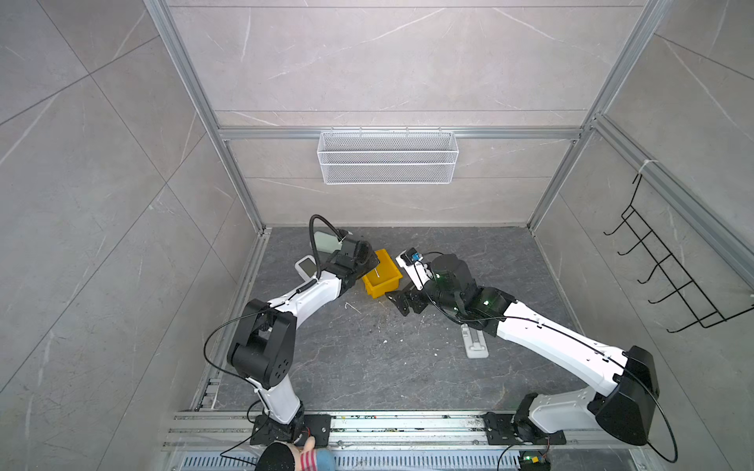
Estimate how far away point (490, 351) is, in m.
0.888
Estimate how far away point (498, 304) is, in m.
0.536
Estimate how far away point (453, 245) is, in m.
1.170
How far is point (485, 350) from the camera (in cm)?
87.8
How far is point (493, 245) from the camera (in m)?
1.174
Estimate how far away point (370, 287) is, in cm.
95.3
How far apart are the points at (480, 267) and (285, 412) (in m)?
0.807
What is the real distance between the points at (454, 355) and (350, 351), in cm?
32.4
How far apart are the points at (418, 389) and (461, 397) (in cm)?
12.1
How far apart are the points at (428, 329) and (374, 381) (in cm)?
23.7
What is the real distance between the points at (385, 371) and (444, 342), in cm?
20.8
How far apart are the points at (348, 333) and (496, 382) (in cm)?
46.7
